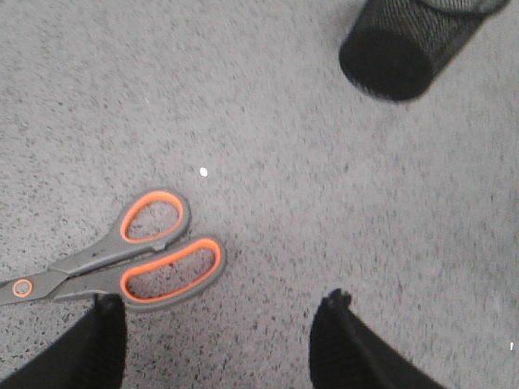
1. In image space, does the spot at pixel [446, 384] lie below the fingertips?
Yes.
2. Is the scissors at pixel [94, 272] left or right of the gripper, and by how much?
Left 7.6 cm.
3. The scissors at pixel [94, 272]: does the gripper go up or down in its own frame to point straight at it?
Down.
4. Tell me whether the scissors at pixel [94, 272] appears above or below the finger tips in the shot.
Above.
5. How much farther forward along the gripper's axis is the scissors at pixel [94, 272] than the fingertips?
14.7 cm.
